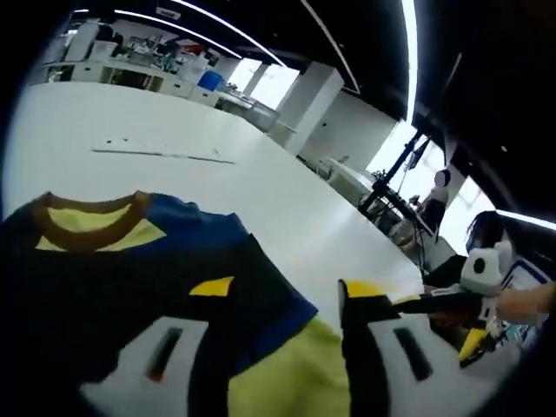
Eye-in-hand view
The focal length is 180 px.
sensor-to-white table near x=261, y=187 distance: 35 cm
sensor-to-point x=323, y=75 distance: 354 cm
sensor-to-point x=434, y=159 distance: 330 cm
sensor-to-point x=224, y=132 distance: 53 cm
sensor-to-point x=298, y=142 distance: 440 cm
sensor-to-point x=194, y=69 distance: 155 cm
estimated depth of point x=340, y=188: 231 cm
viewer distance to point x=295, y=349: 12 cm
